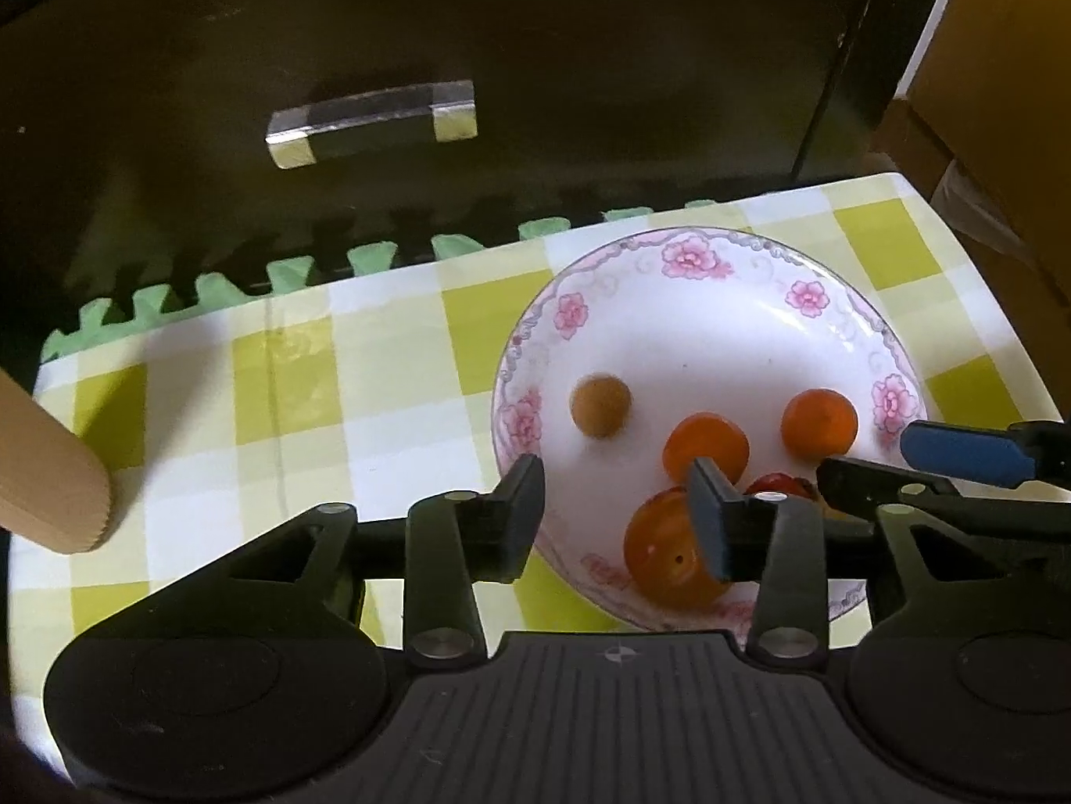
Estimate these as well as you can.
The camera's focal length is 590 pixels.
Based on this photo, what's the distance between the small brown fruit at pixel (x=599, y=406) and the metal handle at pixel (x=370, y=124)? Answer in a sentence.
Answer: In the real scene, the small brown fruit at pixel (x=599, y=406) and the metal handle at pixel (x=370, y=124) are separated by 149 millimeters, point to point.
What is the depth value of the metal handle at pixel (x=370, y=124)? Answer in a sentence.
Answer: The depth of the metal handle at pixel (x=370, y=124) is 210 millimeters.
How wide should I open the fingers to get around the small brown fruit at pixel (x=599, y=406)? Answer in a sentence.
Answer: The small brown fruit at pixel (x=599, y=406) is approximately 25 millimeters in width.
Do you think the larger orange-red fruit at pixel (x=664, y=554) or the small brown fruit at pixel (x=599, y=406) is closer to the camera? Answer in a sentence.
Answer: Comparing how far the larger orange-red fruit at pixel (x=664, y=554) and the small brown fruit at pixel (x=599, y=406) are from the camera, the nearer is the larger orange-red fruit.
